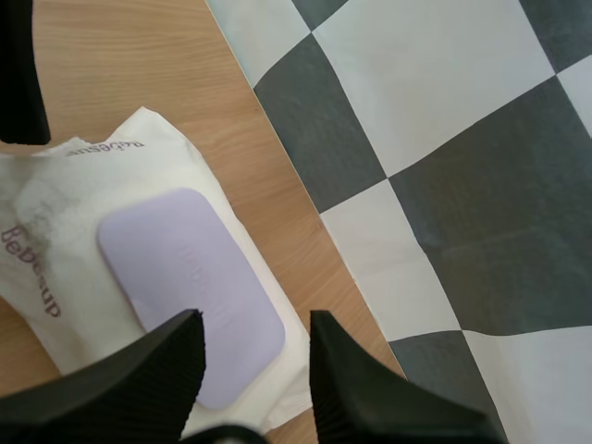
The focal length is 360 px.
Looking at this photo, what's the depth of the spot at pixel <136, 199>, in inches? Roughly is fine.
7in from the camera.
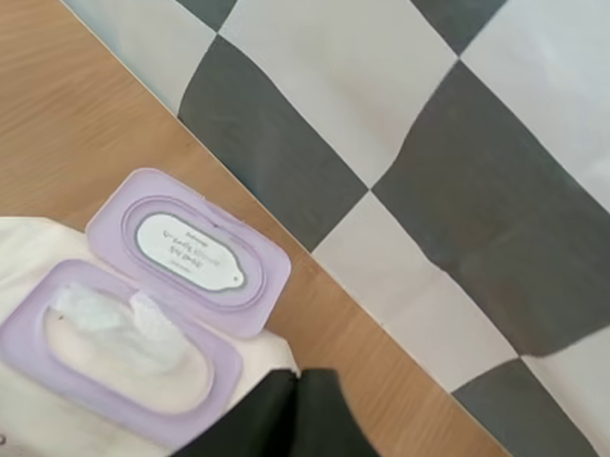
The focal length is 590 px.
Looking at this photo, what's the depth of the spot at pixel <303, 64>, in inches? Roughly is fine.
16in from the camera.
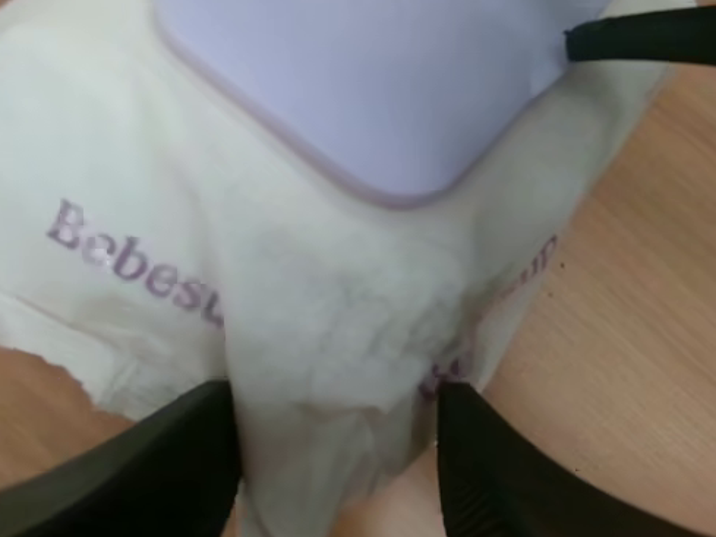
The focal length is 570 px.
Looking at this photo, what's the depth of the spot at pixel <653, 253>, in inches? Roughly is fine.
8in from the camera.
